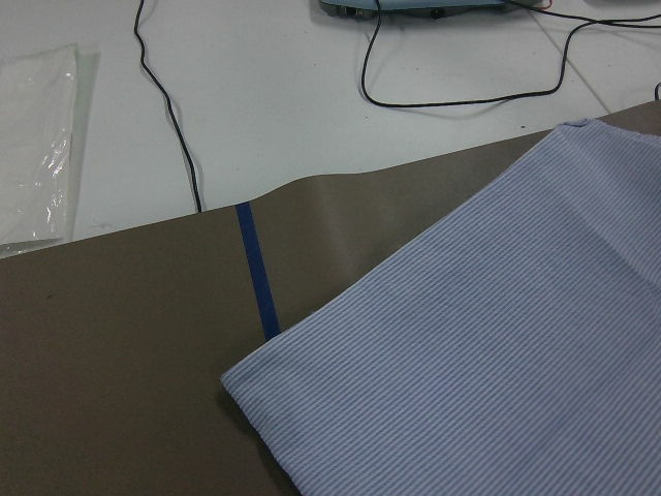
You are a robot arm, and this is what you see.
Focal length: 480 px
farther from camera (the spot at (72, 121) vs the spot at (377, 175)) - the spot at (72, 121)
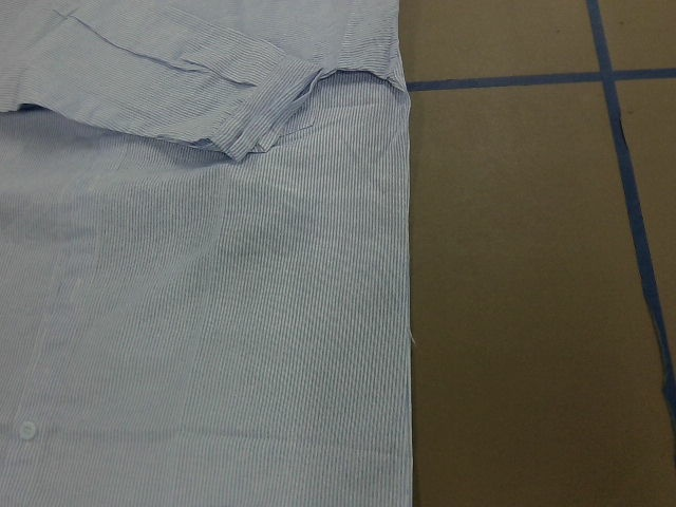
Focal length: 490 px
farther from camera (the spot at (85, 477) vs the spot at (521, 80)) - the spot at (521, 80)
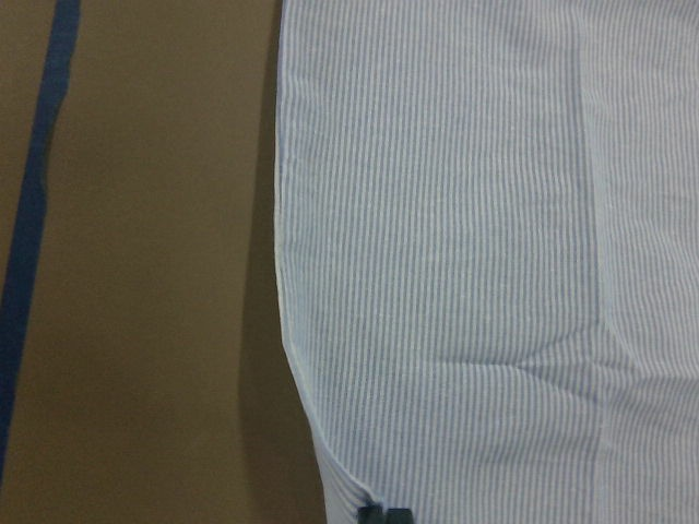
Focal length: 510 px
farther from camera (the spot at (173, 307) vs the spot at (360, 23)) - the spot at (360, 23)
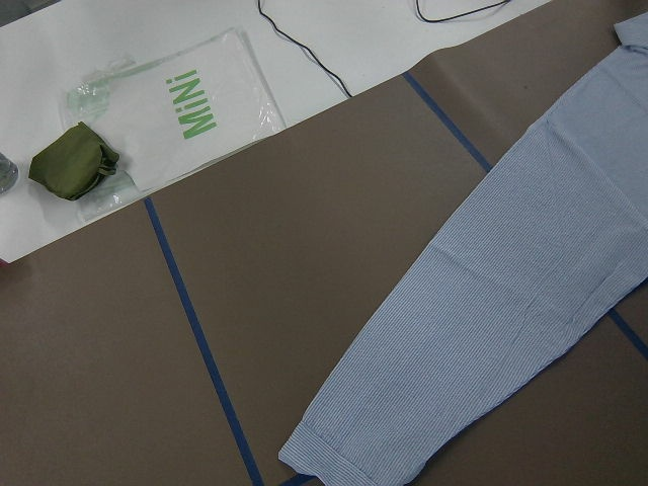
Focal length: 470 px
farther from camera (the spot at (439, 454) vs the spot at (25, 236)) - the spot at (25, 236)
